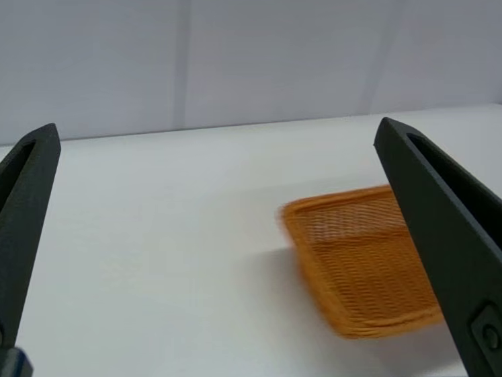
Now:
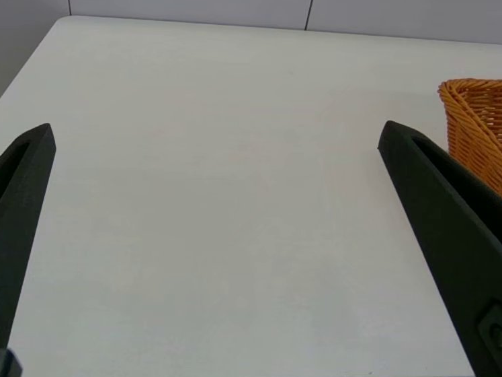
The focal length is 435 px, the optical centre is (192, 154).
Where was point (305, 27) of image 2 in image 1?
[178, 127]
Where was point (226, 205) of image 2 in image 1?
[126, 350]
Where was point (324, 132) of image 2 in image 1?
[201, 250]
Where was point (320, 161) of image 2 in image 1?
[199, 282]
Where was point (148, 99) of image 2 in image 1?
[47, 245]
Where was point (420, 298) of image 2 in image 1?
out of view
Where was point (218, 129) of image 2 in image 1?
[113, 267]
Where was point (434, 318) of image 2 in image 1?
out of view
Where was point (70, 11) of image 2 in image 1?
out of view
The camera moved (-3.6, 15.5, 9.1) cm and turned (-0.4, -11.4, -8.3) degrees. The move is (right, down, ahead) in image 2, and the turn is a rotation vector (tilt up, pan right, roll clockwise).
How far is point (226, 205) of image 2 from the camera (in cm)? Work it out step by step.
Same point in image 1: (126, 350)
Lens distortion: small
With the camera's turn undone = (126, 350) rotated by (0.4, 11.4, 8.3) degrees = (186, 338)
Shift in y = 338 - 205 = 133 px
Pixels from centre = 338 - 154 = 184 px
Depth = (focal length * move down - pixels from centre * move ahead) / shift = (435 * 15.5 - 184 * 9.1) / 133 = (6742.5 - 1674.4) / 133 = 5068.1 / 133 = 38.1 cm
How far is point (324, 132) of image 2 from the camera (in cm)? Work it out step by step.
Same point in image 1: (201, 250)
Lens distortion: small
With the camera's turn undone = (201, 250) rotated by (0.4, 11.4, 8.3) degrees = (275, 255)
Shift in y = 255 - 132 = 123 px
Pixels from centre = 255 - 154 = 101 px
Depth = (focal length * move down - pixels from centre * move ahead) / shift = (435 * 15.5 - 101 * 9.1) / 123 = (6742.5 - 919.1) / 123 = 5823.4 / 123 = 47.3 cm
